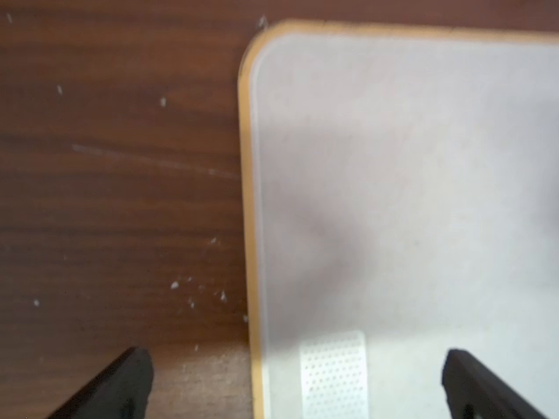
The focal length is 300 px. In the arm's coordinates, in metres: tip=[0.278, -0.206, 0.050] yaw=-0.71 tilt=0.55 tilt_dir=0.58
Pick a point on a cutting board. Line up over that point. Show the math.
Cutting board: pixel (479, 204)
Spot straight below the gripper: (283, 308)
Offset right in the image ≈ 0.094 m
Offset up in the image ≈ 0.041 m
Image right, in the arm's axes = (cos(yaw), sin(yaw)) = (cos(-0.71), sin(-0.71)) = (0.758, -0.652)
Image up, in the arm's axes = (-sin(yaw), cos(yaw)) = (0.652, 0.758)
Move = offset right * image right + offset up * image up = 0.094 * (0.758, -0.652) + 0.041 * (0.652, 0.758) = (0.098, -0.030) m
Target = tip + move = (0.278, -0.206) + (0.098, -0.030) = (0.376, -0.236) m
Length of the move = sqrt(0.098^2 + (-0.030)^2) = 0.102 m
Lined up already (within 0.02 m)? 0.102 >= 0.02, so no
